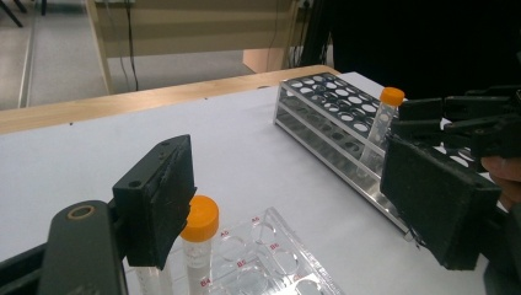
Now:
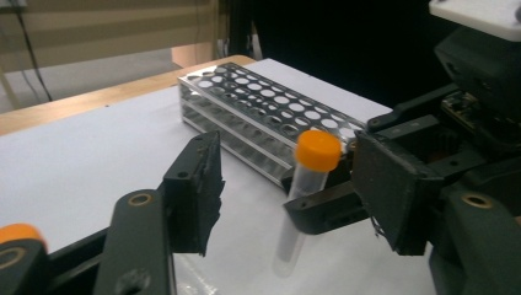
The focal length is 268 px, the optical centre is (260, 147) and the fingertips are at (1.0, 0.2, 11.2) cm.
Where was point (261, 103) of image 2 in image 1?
[362, 117]
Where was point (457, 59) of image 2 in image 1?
out of view
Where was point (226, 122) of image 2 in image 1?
[322, 130]
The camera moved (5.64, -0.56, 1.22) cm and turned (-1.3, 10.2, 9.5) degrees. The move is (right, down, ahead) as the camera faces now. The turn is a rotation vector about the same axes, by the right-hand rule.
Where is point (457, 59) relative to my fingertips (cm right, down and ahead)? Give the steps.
Match in image 1: out of view, so can't triangulate
Depth ≈ 12.6 cm
Right of the camera ≈ 9.4 cm
Down from the camera ≈ -4.2 cm
From the fingertips = (right, down, depth) - fingertips = (9.4, -4.2, 12.6) - (1.0, 0.2, 11.2) = (8.4, -4.4, 1.4) cm
Between the fingers? no
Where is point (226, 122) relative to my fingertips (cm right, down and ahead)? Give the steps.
Match in image 1: (322, 130)
Lens distortion: small
Without the rotation = (322, 130) rotated by (1.3, -10.2, -9.5) degrees = (269, 118)
Parallax in x = 269 - 226 = 43 px
Pixels from centre = 269 - 260 = 9 px
Depth = (focal length × move right - pixels from centre × move ahead) / parallax = (268 × 5.64 - 9 × 1.22) / 43 = (1511.52 - 10.98) / 43 = 1500.54 / 43 = 34.9 cm
Right of the camera = (x - centre x) × depth / focal length = (226 - 260) × 34.9 / 268 = -4.4 cm
Down from the camera = (y - centre y) × depth / focal length = (122 - 147) × 34.9 / 268 = -3.3 cm
From the fingertips = (right, down, depth) - fingertips = (-4.4, -3.3, 34.9) - (1.0, 0.2, 11.2) = (-5.4, -3.5, 23.7) cm
Between the fingers? no
